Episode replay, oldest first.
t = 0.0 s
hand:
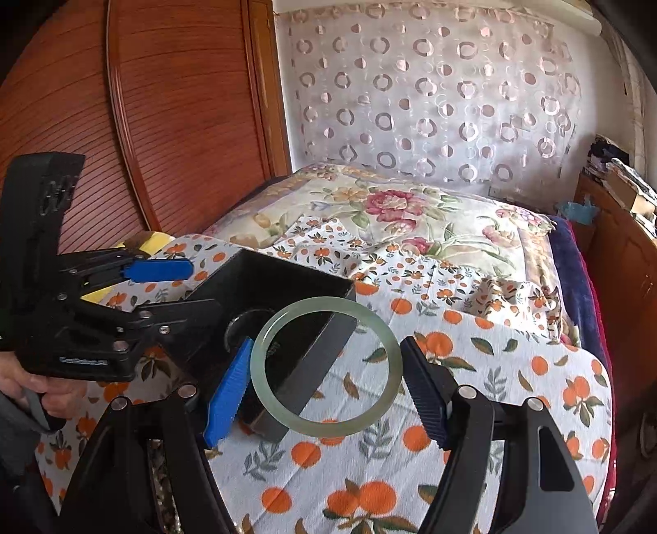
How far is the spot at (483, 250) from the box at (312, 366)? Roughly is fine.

79 centimeters

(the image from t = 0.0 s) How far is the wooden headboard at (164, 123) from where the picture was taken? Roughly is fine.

66 centimeters

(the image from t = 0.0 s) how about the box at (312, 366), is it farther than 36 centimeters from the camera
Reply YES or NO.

NO

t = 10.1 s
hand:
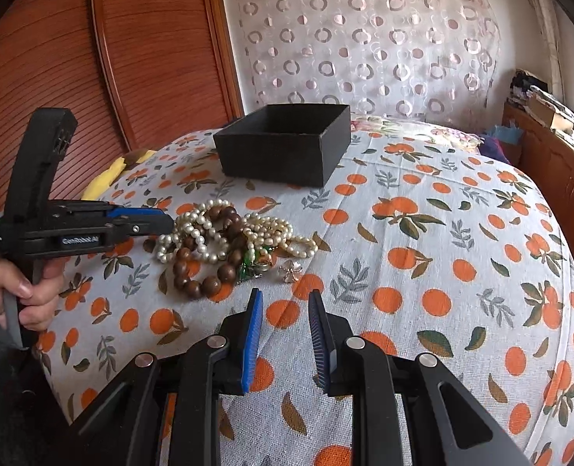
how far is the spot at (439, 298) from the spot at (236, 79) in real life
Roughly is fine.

251 centimeters

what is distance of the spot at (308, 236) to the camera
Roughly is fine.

19 centimeters

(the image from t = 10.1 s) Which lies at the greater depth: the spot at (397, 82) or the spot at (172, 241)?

the spot at (397, 82)

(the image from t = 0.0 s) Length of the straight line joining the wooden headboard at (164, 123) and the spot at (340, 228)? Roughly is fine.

79 centimeters

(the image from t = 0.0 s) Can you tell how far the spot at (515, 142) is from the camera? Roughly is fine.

123 centimeters

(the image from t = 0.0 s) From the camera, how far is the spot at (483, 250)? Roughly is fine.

73 centimeters

